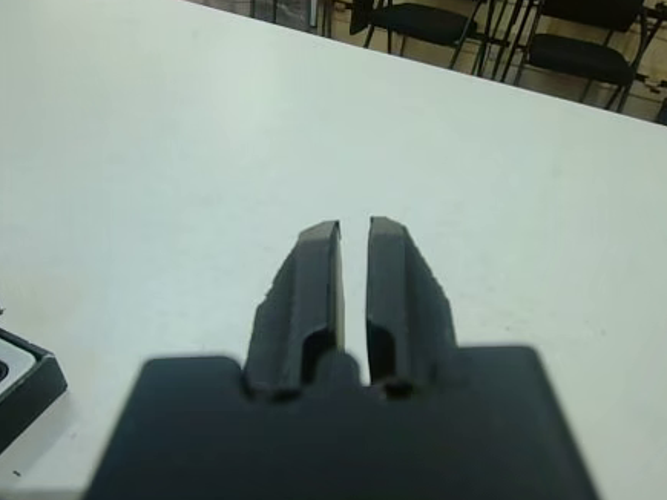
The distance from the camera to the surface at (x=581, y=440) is nineteen centimetres.
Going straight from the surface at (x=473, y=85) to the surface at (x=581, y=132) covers fourteen centimetres.
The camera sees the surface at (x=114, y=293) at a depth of twenty-three centimetres.
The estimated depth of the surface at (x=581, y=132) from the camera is forty-six centimetres.
